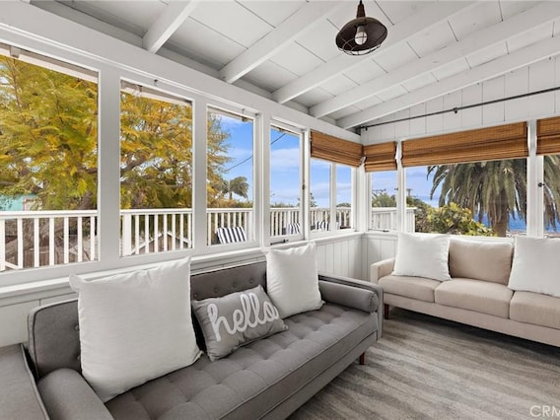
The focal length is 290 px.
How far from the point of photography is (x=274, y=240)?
3.17 meters

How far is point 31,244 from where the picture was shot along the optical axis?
9.40 feet

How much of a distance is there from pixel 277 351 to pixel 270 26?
89.9 inches

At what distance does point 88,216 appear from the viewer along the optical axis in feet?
10.9

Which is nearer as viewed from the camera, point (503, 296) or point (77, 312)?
point (77, 312)

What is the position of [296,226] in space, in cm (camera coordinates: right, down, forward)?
(23, 23, 398)

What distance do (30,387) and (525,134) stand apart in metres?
4.41

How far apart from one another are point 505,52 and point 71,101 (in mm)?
4140

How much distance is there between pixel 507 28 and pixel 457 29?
362 millimetres

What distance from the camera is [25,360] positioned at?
4.23 ft

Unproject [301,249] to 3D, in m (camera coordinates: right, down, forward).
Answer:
(0.18, 0.34, 2.46)

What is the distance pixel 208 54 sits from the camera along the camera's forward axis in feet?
7.96

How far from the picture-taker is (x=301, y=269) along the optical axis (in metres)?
2.35

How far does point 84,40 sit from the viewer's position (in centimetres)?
177

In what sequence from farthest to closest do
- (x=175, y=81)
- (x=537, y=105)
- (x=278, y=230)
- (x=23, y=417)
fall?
(x=278, y=230), (x=537, y=105), (x=175, y=81), (x=23, y=417)

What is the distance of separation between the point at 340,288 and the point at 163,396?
1520 mm

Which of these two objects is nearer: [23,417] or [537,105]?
[23,417]

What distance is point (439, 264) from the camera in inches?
123

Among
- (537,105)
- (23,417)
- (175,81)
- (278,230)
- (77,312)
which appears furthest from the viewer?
(278,230)

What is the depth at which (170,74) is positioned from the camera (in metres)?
2.18

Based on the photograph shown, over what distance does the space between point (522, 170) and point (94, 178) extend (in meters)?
4.32

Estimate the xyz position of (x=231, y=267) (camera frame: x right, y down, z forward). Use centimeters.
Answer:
(-37, 44, 220)

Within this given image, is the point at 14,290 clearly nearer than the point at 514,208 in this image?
Yes
